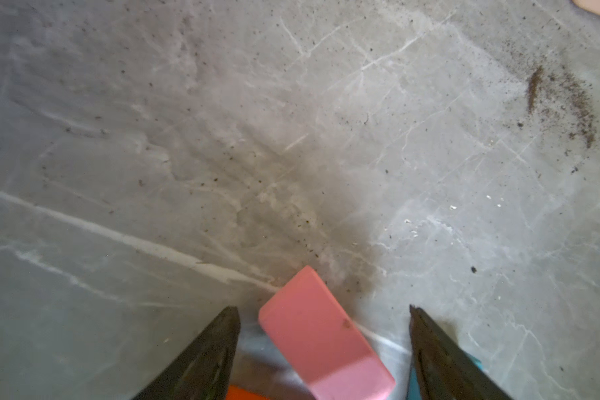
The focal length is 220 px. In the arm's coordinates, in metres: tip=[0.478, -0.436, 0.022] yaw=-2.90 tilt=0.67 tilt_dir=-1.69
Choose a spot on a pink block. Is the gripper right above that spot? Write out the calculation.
Pink block: pixel (320, 336)
Where the gripper would land: (320, 319)
Error right in the image ≈ -0.003 m
Error up in the image ≈ -0.002 m
Image right, in the arm's axes = (cos(yaw), sin(yaw)) = (cos(-2.90), sin(-2.90)) = (-0.971, -0.239)
Image up, in the arm's axes = (-sin(yaw), cos(yaw)) = (0.239, -0.971)
Move = error right × image right + error up × image up = -0.003 × (-0.971, -0.239) + (-0.002) × (0.239, -0.971) = (0.002, 0.003) m
Target = tip + move = (0.478, -0.436) + (0.002, 0.003) = (0.480, -0.433) m
Length of the move = √(0.002² + 0.003²) = 0.004 m
Lined up (within 0.02 m)? 0.004 < 0.02, so yes
